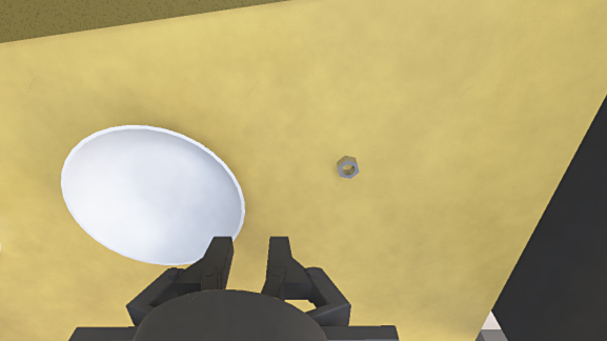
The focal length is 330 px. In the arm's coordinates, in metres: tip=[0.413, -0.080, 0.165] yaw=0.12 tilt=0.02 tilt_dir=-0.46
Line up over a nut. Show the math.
Nut: pixel (347, 172)
Spot straight below the gripper: (270, 112)
Error right in the image ≈ 0.075 m
Error up in the image ≈ -0.063 m
Image right, in the arm's axes = (cos(yaw), sin(yaw)) = (cos(0.12), sin(0.12)) = (0.993, 0.120)
Image up, in the arm's axes = (-sin(yaw), cos(yaw)) = (-0.120, 0.993)
Move = error right * image right + error up * image up = 0.075 * (0.993, 0.120) + (-0.063) * (-0.120, 0.993) = (0.082, -0.054) m
Goal = tip + move = (0.413, -0.080) + (0.082, -0.054) = (0.495, -0.134) m
Distance to move = sqrt(0.082^2 + (-0.054)^2) = 0.098 m
Lined up before the move (within 0.02 m)? 0.098 >= 0.02, so no
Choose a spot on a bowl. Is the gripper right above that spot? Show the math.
Bowl: pixel (152, 194)
Spot straight below the gripper: (270, 112)
Error right in the image ≈ -0.124 m
Error up in the image ≈ -0.088 m
Image right, in the arm's axes = (cos(yaw), sin(yaw)) = (cos(0.12), sin(0.12)) = (0.993, 0.120)
Image up, in the arm's axes = (-sin(yaw), cos(yaw)) = (-0.120, 0.993)
Move = error right * image right + error up * image up = -0.124 * (0.993, 0.120) + (-0.088) * (-0.120, 0.993) = (-0.113, -0.102) m
Goal = tip + move = (0.413, -0.080) + (-0.113, -0.102) = (0.300, -0.182) m
Distance to move = sqrt((-0.113)^2 + (-0.102)^2) = 0.152 m
Lined up (within 0.02 m)? 0.152 >= 0.02, so no
